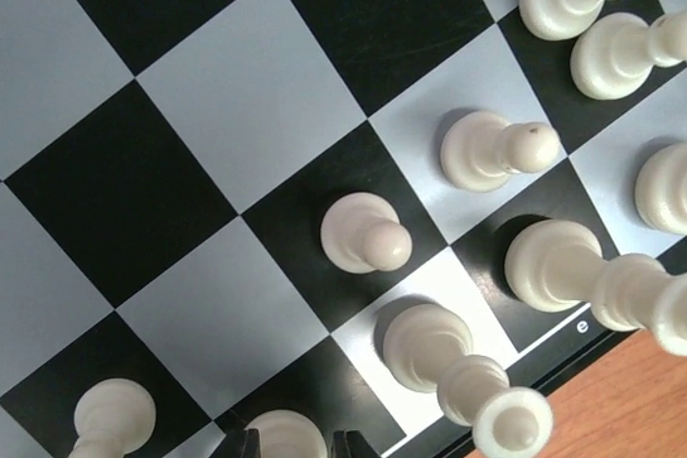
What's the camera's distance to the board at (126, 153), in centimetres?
9 centimetres.
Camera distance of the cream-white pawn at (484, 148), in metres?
0.09 metres.
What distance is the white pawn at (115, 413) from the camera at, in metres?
0.10 metres.
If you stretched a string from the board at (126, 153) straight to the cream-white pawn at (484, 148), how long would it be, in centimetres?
7 centimetres.
